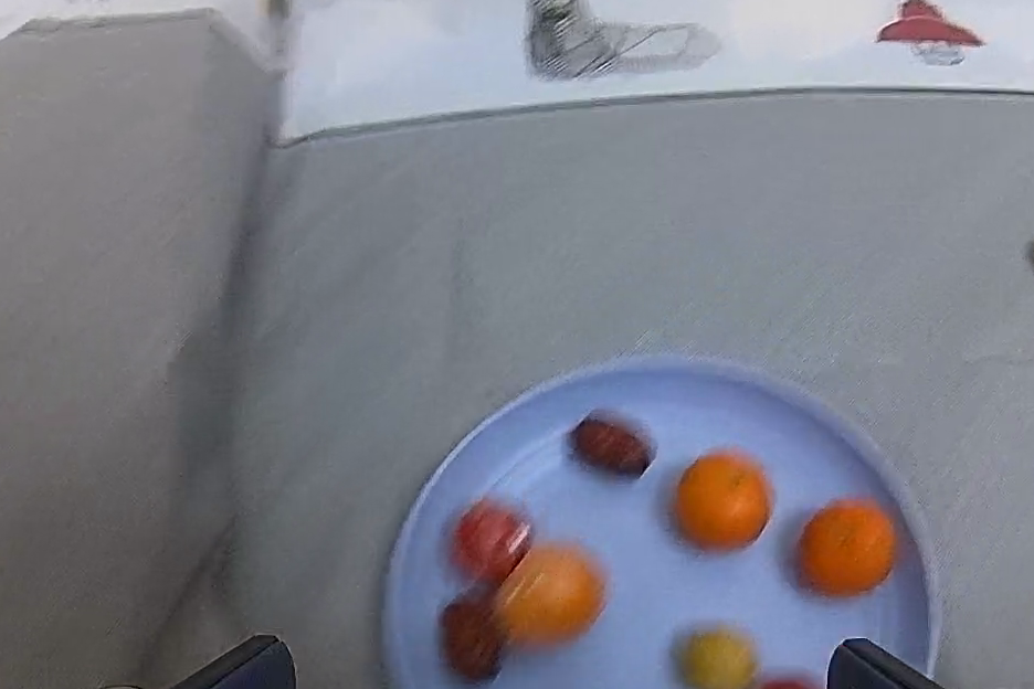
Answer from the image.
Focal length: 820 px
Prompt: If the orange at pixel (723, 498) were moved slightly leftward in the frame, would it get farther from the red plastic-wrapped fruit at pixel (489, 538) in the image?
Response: No.

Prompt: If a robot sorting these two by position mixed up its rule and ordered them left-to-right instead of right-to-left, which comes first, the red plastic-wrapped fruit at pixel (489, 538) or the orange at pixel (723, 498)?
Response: The red plastic-wrapped fruit.

